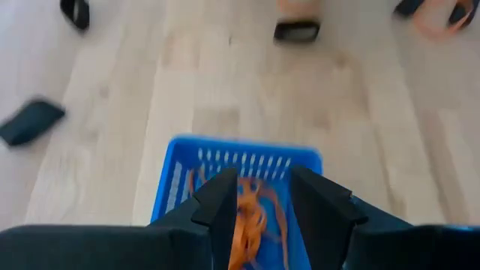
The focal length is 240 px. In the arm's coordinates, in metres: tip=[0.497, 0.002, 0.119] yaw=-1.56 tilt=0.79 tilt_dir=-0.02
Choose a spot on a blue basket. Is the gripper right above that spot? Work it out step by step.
Blue basket: pixel (262, 161)
Spot straight below the gripper: (251, 213)
Gap right in the picture ≈ 0.008 m
Gap up in the picture ≈ 0.037 m
Picture right, in the arm's axes = (cos(yaw), sin(yaw)) = (cos(-1.56), sin(-1.56)) = (0.011, -1.000)
Picture up, in the arm's axes = (-sin(yaw), cos(yaw)) = (1.000, 0.011)
Move = gap right × picture right + gap up × picture up = 0.008 × (0.011, -1.000) + 0.037 × (1.000, 0.011) = (0.037, -0.008) m
Goal = tip + move = (0.497, 0.002) + (0.037, -0.008) = (0.534, -0.006) m
Length of the move = √(0.037² + (-0.008)²) = 0.038 m
Lined up (within 0.02 m)? 0.038 ≥ 0.02, so no
